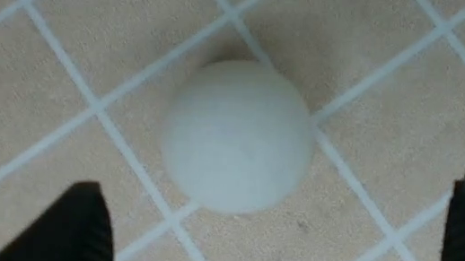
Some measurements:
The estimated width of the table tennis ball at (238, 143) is four centimetres.
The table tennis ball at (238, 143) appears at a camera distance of nineteen centimetres.
